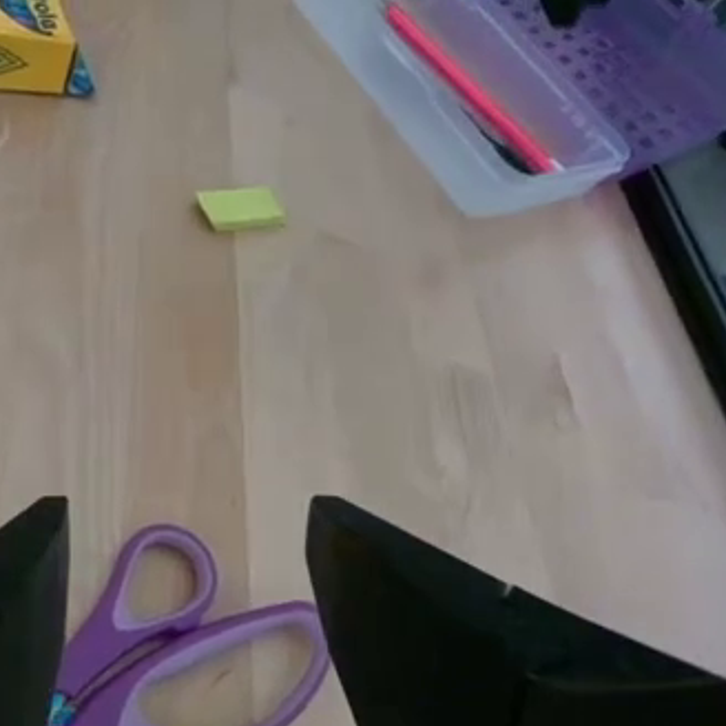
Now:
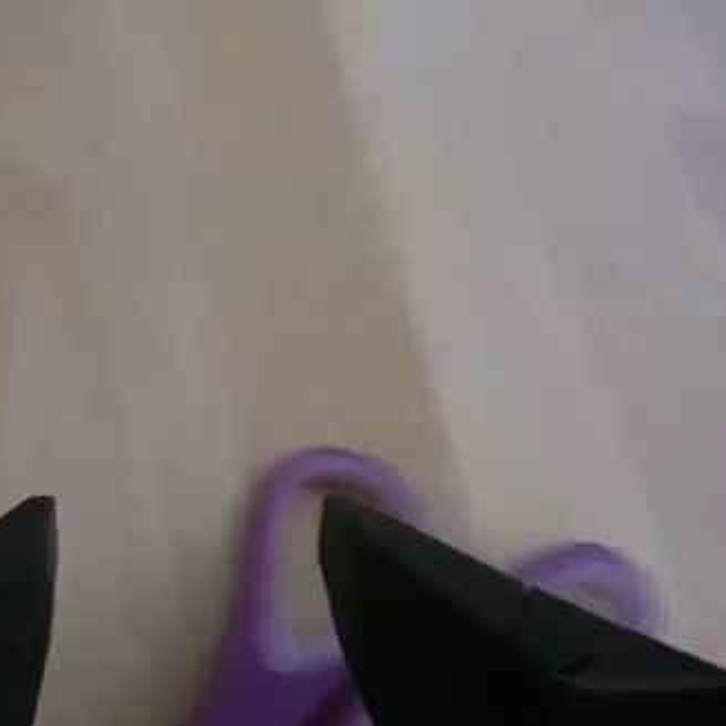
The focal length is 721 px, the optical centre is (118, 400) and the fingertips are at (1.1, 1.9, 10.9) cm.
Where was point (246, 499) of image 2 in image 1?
[120, 548]
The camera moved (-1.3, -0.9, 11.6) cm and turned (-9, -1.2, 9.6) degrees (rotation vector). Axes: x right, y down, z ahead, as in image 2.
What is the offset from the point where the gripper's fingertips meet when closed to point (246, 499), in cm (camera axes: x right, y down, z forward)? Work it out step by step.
In image 1: (120, 548)
Lens distortion: small
Without the rotation = (120, 548) rotated by (9, 1.2, -9.6) degrees = (150, 430)
Disparity in x = 150 - 246 = -96 px
Pixels from centre = 150 - 118 = 32 px
Depth = (focal length * move right - pixels from centre * move ahead) / disparity = (721 * (-1.3) - 32 * 11.6) / (-96) = (-937.3 - 371.2) / (-96) = -1308.5 / (-96) = 13.6 cm
Right of the camera = (x - centre x) * depth / focal length = (246 - 118) * 13.6 / 721 = 2.4 cm
Down from the camera = (y - centre y) * depth / focal length = (499 - 400) * 13.6 / 721 = 1.9 cm
Offset = (right, down, depth) - fingertips = (2.4, 1.9, 13.6) - (1.1, 1.9, 10.9) = (1.3, 0.0, 2.7) cm
Would the fingertips close on that exact spot? no
